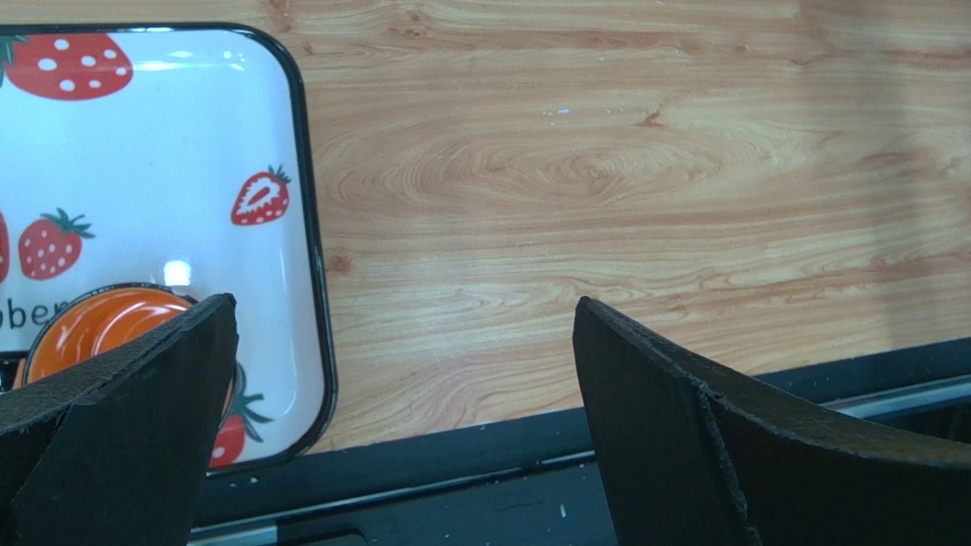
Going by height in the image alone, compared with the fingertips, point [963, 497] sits lower.
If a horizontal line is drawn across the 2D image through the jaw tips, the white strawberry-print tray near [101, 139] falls above it.
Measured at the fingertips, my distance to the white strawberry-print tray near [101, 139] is 28.0 cm.
